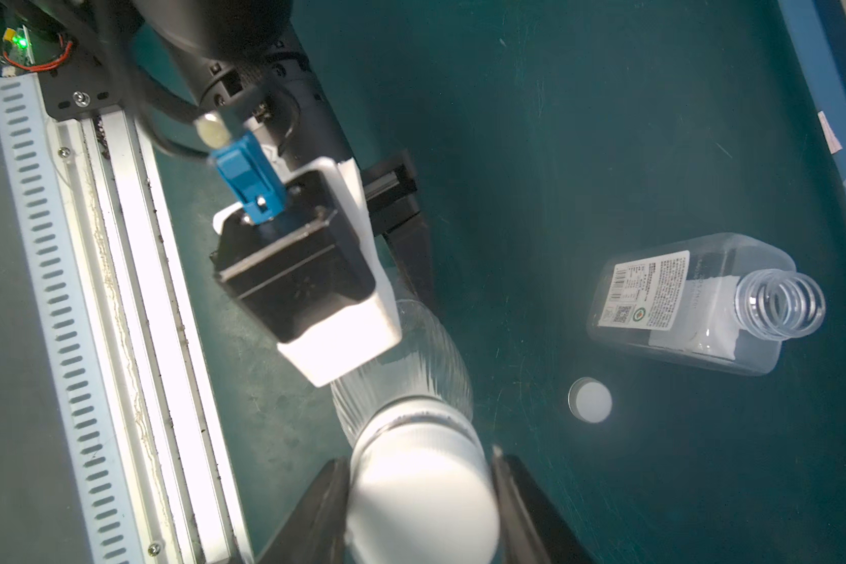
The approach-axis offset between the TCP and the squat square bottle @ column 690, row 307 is 14.6 cm.
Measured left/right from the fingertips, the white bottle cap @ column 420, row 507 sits 0.3 cm left.
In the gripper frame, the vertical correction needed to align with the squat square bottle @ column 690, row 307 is 3.1 cm down.
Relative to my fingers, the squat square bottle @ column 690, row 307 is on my right.
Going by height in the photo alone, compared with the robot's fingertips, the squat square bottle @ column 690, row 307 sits higher.
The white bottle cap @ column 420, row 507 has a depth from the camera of 8.5 cm.
